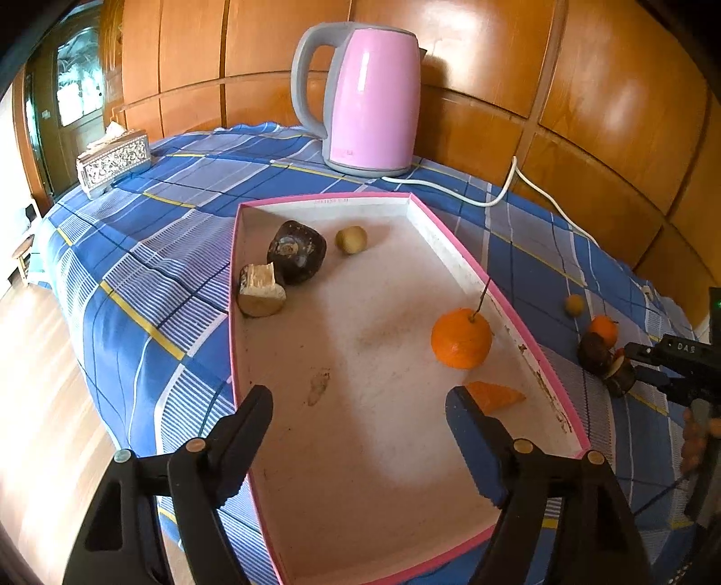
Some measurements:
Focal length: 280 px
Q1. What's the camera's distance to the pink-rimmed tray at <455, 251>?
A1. It's 9.2 in away.

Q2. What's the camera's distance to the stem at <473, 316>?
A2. It's 6.4 in away.

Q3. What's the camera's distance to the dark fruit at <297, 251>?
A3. It's 7.8 in away.

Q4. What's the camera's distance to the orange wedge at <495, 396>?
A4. It's 5.9 in away.

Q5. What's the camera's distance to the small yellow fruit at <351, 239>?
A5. It's 9.1 in away.

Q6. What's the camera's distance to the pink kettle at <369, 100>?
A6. It's 11.3 in away.

